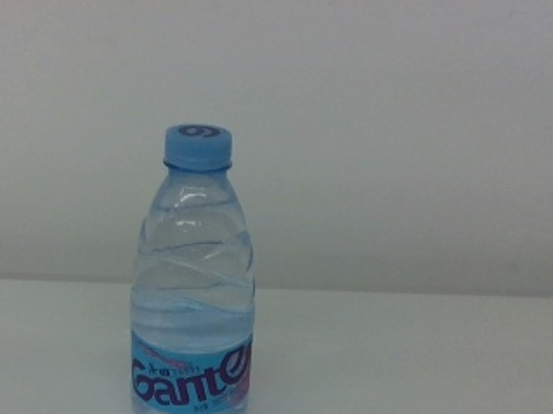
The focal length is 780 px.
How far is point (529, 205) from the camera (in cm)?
64.7
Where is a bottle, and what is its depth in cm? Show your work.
Pixel: (191, 283)
Edge pixels: (132, 284), (253, 284)
Size in pixels = 253 - 132 = 121 px
Actual size ≈ 6.3 cm
Distance from the camera = focal length × actual size / size in pixels = 780 × 6.3 / 121 = 40.6 cm
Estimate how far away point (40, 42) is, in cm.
57.5
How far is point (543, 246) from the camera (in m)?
0.667
